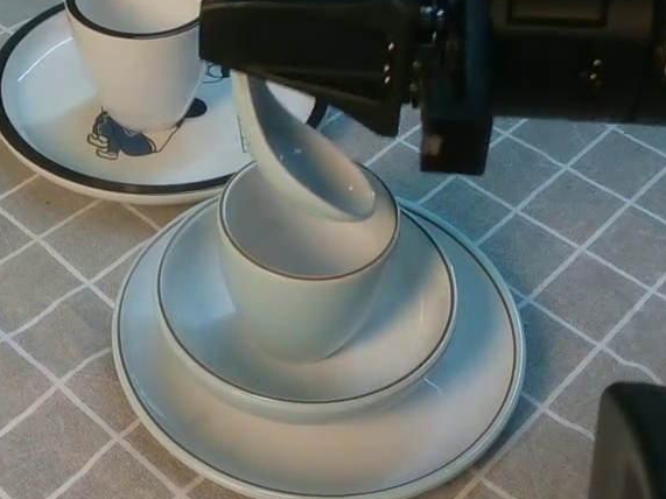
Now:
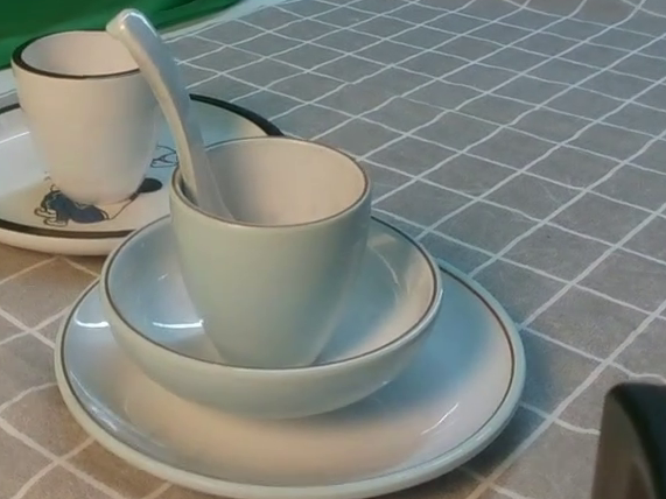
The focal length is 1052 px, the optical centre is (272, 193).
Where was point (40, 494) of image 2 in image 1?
[102, 471]
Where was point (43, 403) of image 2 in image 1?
[102, 374]
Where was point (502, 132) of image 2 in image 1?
hidden
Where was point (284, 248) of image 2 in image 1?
[317, 295]
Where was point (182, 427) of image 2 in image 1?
[222, 415]
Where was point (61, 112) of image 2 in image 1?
[112, 62]
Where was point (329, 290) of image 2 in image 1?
[356, 313]
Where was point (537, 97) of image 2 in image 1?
out of view
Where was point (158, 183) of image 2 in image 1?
[202, 106]
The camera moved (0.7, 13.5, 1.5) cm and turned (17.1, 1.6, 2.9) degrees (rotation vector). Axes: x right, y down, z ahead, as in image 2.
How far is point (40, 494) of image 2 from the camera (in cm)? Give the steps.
Match in image 1: (102, 471)
Lens distortion: small
Corrected for the turn = (102, 471) rotated by (-17.1, -1.6, -2.9) degrees = (71, 861)
Shift in y = 861 - 494 = 367 px
Pixels from centre = 861 - 193 = 668 px
Depth = (focal length * move down - pixels from centre * move ahead) / shift = (1052 * 13.5 - 668 * 1.5) / 367 = (14202 - 1002) / 367 = 13200 / 367 = 36.0 cm
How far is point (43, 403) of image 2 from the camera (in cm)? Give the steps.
Match in image 1: (102, 374)
Lens distortion: small
Corrected for the turn = (102, 374) rotated by (-17.1, -1.6, -2.9) degrees = (71, 738)
Shift in y = 738 - 403 = 335 px
Pixels from centre = 738 - 193 = 545 px
Depth = (focal length * move down - pixels from centre * move ahead) / shift = (1052 * 13.5 - 545 * 1.5) / 335 = (14202 - 817.5) / 335 = 13384.5 / 335 = 40.0 cm
